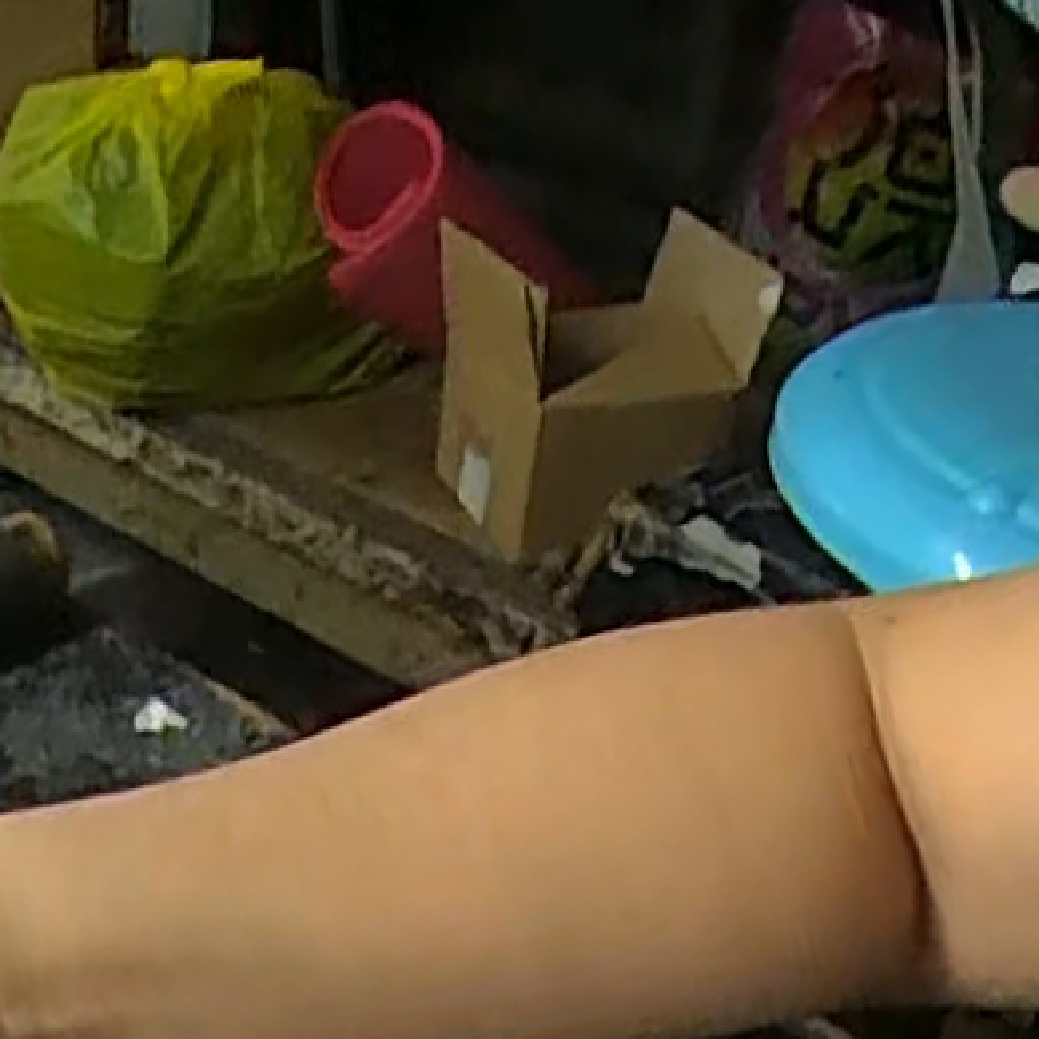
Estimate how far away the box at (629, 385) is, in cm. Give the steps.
Opposite edges: (493, 251), (493, 553)
Physical size ≈ 17.6 cm
Size in pixels = 553 − 251 = 302 px
Focal length ≈ 1780 px
Depth = focal length × physical size / size in pixels = 1780 × 17.6 / 302 = 103.7 cm
